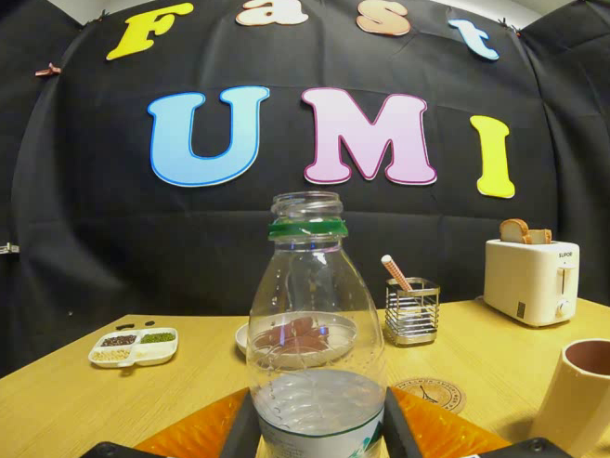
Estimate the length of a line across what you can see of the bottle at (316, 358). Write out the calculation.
Actual size ≈ 5.3 cm
Edge pixels: (247, 362), (383, 355)
Size in pixels = √((383 - 247)² + (362 - 355)²) = 136 px
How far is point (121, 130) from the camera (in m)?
0.568
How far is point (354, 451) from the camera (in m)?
0.104
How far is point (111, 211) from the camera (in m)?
0.591
